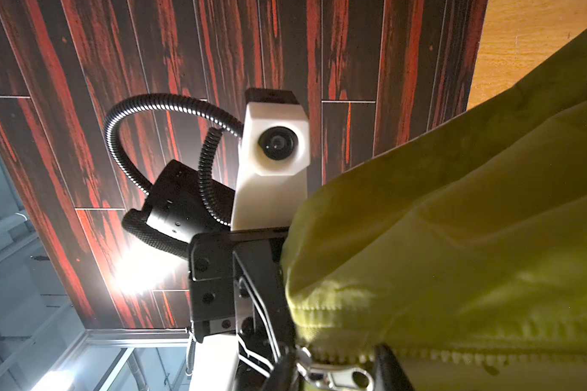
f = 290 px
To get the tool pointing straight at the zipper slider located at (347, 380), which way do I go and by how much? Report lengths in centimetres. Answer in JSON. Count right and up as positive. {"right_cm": 0.6, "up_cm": -0.6}
